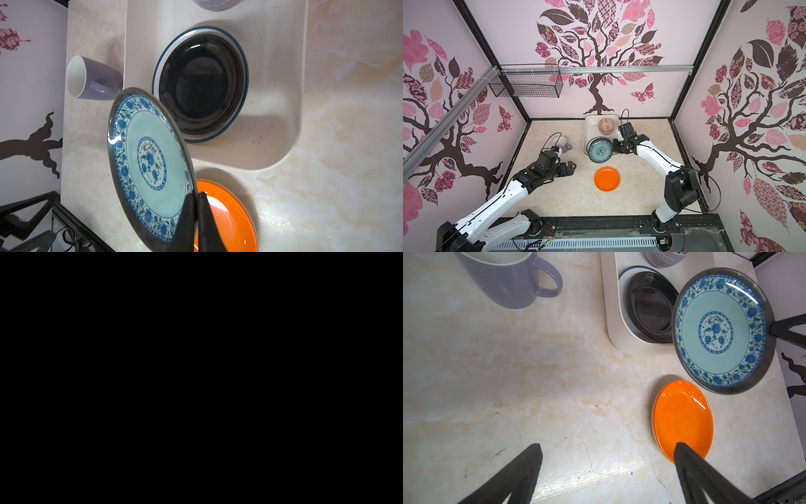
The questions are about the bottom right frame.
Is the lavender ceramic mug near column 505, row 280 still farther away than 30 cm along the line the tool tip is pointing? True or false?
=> False
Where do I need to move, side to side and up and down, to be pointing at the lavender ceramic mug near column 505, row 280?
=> Left 11.7 cm and up 10.4 cm
